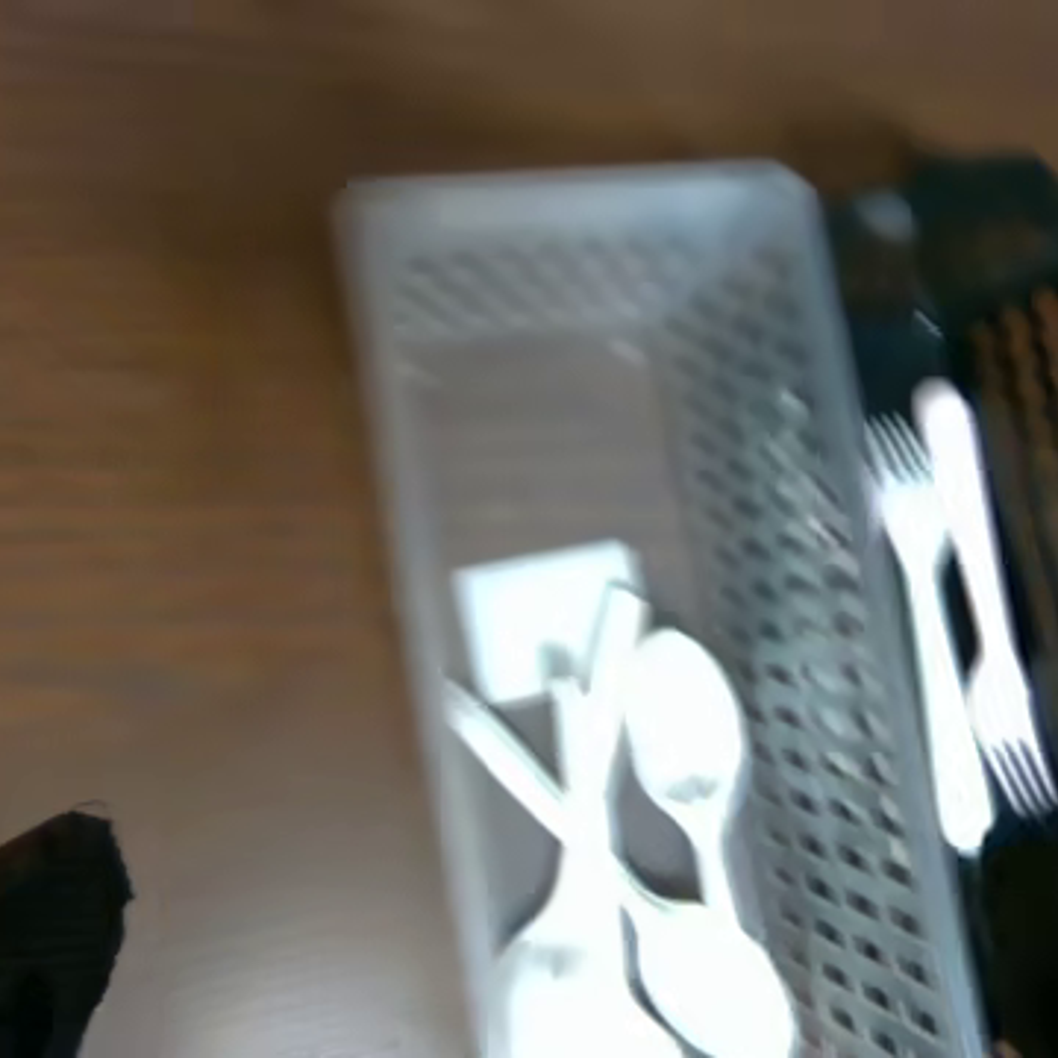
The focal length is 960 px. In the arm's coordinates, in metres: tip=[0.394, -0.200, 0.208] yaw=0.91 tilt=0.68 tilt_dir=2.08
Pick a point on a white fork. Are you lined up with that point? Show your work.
White fork: at (897, 456)
Going straight down, the gripper lands at: (331, 742)
Gap right in the image ≈ 0.202 m
Gap up in the image ≈ 0.103 m
Image right, in the arm's axes = (cos(yaw), sin(yaw)) = (cos(0.91), sin(0.91)) = (0.614, 0.790)
Image up, in the arm's axes = (-sin(yaw), cos(yaw)) = (-0.790, 0.614)
Move = gap right * image right + gap up * image up = 0.202 * (0.614, 0.790) + 0.103 * (-0.790, 0.614) = (0.043, 0.223) m
New position = tip + move = (0.394, -0.200) + (0.043, 0.223) = (0.437, 0.023) m
Distance to move = sqrt(0.043^2 + 0.223^2) = 0.227 m
Lined up (within 0.02 m)? 0.227 >= 0.02, so no
